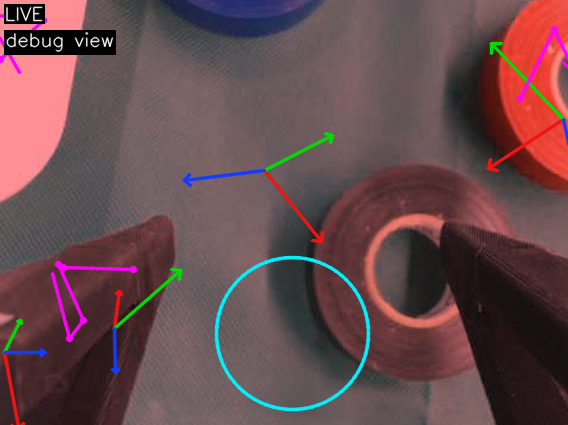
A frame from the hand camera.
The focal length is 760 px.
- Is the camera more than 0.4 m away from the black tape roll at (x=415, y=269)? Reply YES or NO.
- NO
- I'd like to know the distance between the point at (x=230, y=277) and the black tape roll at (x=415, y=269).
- 0.064 m
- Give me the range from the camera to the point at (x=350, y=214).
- 0.245 m
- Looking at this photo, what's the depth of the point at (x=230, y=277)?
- 0.254 m
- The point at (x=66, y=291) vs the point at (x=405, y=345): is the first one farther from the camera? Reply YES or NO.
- NO
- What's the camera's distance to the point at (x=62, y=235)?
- 0.247 m
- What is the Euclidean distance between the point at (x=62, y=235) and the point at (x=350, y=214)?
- 0.093 m
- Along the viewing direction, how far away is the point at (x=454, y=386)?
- 0.260 m
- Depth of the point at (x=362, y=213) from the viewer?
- 0.246 m
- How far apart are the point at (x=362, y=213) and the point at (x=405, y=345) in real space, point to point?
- 0.044 m
